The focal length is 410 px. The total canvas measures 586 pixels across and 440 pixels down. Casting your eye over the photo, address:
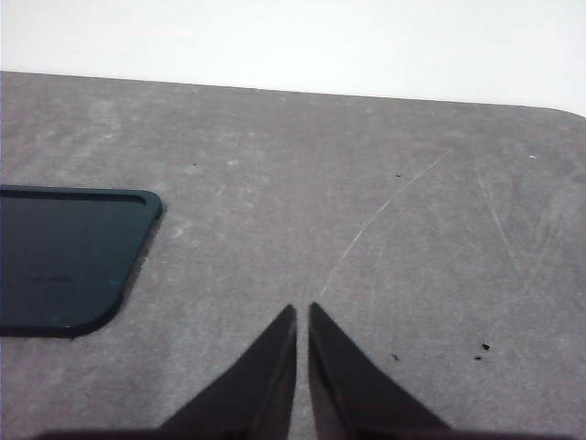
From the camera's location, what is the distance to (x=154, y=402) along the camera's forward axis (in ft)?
0.718

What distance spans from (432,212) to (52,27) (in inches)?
24.72

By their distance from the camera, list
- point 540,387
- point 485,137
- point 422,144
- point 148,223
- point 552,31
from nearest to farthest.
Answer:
point 540,387 → point 148,223 → point 422,144 → point 485,137 → point 552,31

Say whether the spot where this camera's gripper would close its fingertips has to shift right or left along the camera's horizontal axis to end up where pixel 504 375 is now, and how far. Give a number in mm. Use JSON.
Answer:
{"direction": "right", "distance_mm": 122}

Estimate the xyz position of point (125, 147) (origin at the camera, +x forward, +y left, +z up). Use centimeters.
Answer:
(46.7, 19.7, 8.1)

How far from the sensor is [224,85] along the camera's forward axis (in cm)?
68.8

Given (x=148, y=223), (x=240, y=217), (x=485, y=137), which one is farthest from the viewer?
(x=485, y=137)

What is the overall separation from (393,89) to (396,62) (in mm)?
42

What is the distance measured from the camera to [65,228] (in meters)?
0.330

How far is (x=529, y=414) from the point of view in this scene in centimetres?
23.0

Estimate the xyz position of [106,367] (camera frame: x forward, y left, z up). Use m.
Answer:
(0.235, 0.109, -0.084)

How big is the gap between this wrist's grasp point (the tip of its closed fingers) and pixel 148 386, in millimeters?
147

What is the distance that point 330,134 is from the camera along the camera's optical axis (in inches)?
21.71

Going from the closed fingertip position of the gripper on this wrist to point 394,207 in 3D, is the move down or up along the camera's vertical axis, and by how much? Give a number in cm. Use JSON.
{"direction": "up", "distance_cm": 4.1}

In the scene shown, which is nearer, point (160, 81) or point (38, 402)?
point (38, 402)

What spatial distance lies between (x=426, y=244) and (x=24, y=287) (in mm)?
305

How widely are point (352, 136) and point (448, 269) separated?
271 millimetres

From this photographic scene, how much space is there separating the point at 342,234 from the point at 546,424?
0.636 ft

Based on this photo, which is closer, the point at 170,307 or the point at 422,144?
the point at 170,307

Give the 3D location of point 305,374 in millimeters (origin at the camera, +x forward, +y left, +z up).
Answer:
(240, -3, -90)

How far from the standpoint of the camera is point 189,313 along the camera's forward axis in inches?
10.71

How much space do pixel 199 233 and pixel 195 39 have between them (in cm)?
42.9

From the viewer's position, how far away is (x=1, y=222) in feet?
1.084

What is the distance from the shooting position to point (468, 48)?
659mm

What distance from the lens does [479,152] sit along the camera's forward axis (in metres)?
0.537

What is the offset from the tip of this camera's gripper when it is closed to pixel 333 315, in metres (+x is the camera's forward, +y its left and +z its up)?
(0.158, -0.022, -0.036)

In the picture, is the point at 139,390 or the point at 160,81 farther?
the point at 160,81
